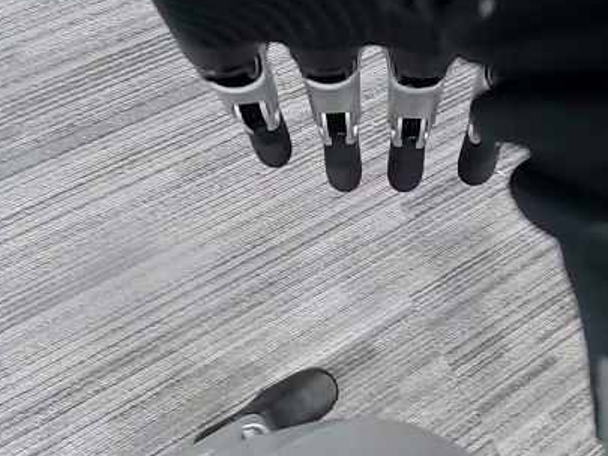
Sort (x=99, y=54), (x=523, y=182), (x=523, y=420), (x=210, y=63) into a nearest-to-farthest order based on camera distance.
(x=523, y=182)
(x=210, y=63)
(x=523, y=420)
(x=99, y=54)

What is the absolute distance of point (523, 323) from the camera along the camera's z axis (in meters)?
0.623

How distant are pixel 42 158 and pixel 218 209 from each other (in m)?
0.228

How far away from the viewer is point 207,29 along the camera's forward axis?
0.084 meters

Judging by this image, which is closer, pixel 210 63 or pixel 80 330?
pixel 210 63

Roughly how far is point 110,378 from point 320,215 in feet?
1.076

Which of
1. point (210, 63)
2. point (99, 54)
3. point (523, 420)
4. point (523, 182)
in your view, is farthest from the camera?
point (99, 54)

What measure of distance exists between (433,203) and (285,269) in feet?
0.754

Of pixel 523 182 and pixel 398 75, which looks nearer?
pixel 523 182

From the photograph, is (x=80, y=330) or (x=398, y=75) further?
(x=80, y=330)

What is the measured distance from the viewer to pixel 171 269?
0.652 metres

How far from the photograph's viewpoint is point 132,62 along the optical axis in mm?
719

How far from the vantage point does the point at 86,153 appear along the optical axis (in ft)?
2.261

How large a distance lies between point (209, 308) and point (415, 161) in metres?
0.504

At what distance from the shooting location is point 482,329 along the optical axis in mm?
620

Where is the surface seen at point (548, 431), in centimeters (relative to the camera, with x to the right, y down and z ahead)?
(33.0, 27.7, 59.0)

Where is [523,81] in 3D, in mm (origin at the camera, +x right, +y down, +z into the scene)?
(26, -18, 54)

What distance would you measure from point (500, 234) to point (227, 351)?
40.9 centimetres

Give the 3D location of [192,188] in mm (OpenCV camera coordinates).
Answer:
(-145, -52, 678)

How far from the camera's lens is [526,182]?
63mm

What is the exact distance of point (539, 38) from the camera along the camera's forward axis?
0.156ft

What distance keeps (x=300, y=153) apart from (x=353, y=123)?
51.9cm

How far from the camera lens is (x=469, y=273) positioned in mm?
639
